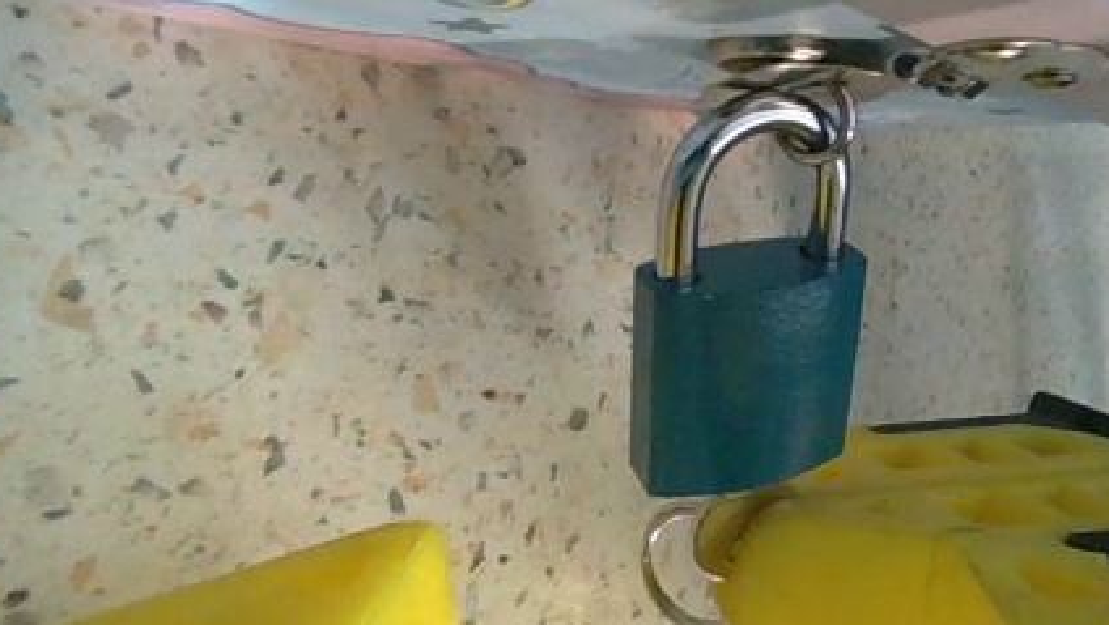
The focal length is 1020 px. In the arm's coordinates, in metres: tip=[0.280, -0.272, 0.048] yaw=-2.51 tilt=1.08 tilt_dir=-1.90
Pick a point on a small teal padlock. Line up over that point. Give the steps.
Small teal padlock: at (744, 359)
Spot straight below the gripper: (411, 520)
Error right in the picture ≈ 0.009 m
Error up in the picture ≈ 0.019 m
Picture right, in the arm's axes = (cos(yaw), sin(yaw)) = (cos(-2.51), sin(-2.51)) = (-0.807, -0.590)
Picture up, in the arm's axes = (-sin(yaw), cos(yaw)) = (0.590, -0.807)
Move = error right × picture right + error up × picture up = 0.009 × (-0.807, -0.590) + 0.019 × (0.590, -0.807) = (0.004, -0.021) m
Target = tip + move = (0.280, -0.272) + (0.004, -0.021) = (0.284, -0.293) m
Length of the move = √(0.004² + (-0.021)²) = 0.021 m
Lined up to begin with (within 0.02 m)? 0.021 ≥ 0.02, so no
